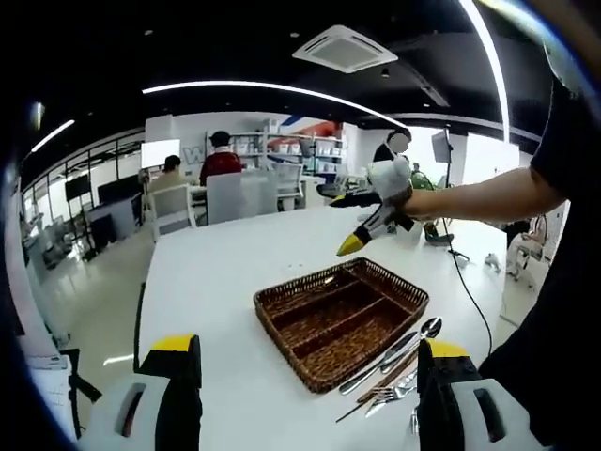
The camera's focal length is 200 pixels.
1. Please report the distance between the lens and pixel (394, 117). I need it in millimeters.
4590 millimeters
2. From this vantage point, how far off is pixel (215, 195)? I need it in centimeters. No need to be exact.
112 centimeters
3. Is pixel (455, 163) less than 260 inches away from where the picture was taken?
yes
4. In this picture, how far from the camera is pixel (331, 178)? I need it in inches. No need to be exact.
219 inches
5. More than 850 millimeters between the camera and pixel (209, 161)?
yes
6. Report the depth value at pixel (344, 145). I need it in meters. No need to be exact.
5.74 meters
